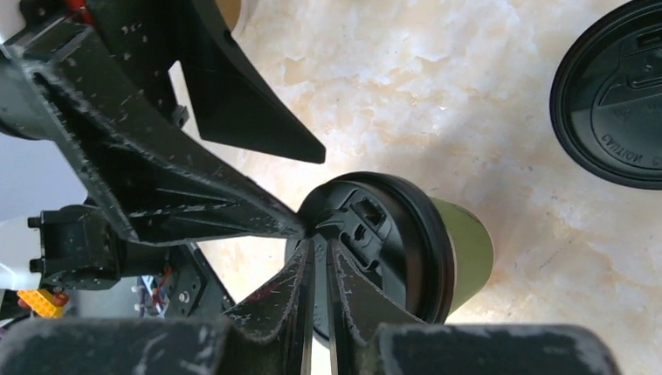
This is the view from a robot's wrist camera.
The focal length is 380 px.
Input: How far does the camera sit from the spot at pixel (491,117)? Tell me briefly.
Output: About 9.9 inches from the camera.
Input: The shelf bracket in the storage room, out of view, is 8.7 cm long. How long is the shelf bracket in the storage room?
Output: 8.7 cm
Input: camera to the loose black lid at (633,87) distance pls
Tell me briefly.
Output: Around 7.5 inches.
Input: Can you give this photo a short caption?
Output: Robot grippers at a lidded green cup
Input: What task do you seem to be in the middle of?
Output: I seem to be putting a black lid on a cup or adjusting it, with another robot arm helping.
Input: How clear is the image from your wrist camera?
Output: It is fairly soft and slightly blurry, but the main objects are easy to make out.
